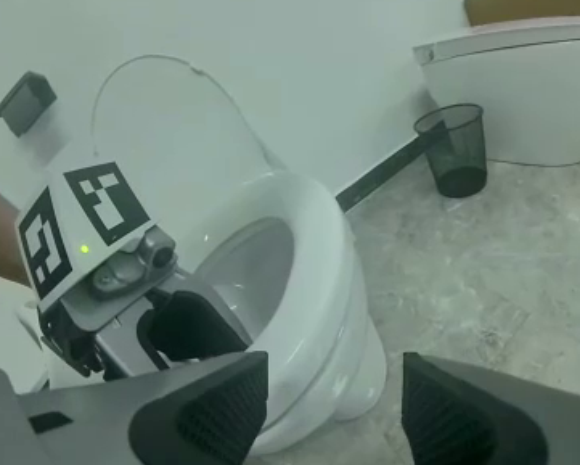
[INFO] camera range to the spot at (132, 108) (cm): 47.9
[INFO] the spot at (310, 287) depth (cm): 19.3
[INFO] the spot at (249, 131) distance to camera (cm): 52.7
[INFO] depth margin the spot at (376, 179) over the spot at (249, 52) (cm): 30.9
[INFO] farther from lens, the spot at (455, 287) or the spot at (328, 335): spot at (455, 287)
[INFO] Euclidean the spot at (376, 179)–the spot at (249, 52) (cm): 72.1
